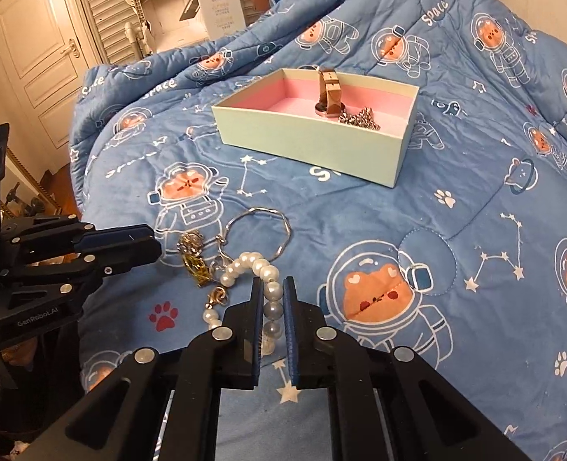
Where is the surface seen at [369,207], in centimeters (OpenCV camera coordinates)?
(6.9, -1.8, 19.3)

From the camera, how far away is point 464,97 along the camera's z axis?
0.924 ft

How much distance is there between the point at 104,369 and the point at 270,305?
0.440ft

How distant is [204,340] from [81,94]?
0.568m

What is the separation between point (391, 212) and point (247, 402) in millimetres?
168

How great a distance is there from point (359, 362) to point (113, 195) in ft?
0.939

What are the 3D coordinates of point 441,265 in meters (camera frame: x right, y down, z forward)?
(0.116, 0.027, 0.158)

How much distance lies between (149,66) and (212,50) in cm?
13.2

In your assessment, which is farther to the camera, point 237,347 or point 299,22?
point 299,22

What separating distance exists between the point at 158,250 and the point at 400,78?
16.11 inches

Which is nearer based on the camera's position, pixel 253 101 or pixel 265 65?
pixel 253 101

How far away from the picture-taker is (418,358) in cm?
6.5

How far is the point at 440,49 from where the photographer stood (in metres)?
0.278

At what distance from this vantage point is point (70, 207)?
4.217 feet

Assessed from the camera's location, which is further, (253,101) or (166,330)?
(253,101)

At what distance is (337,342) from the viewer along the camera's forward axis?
0.078 m

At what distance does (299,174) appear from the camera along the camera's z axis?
0.744 ft

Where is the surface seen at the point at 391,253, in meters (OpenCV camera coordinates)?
(0.077, 0.017, 0.169)

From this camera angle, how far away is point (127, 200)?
23.1cm

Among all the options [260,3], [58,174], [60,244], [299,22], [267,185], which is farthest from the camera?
[58,174]

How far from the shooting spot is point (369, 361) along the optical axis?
6.8 cm

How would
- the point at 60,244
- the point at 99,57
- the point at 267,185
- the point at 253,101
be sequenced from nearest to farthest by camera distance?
the point at 60,244 → the point at 267,185 → the point at 253,101 → the point at 99,57

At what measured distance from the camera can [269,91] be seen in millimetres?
313
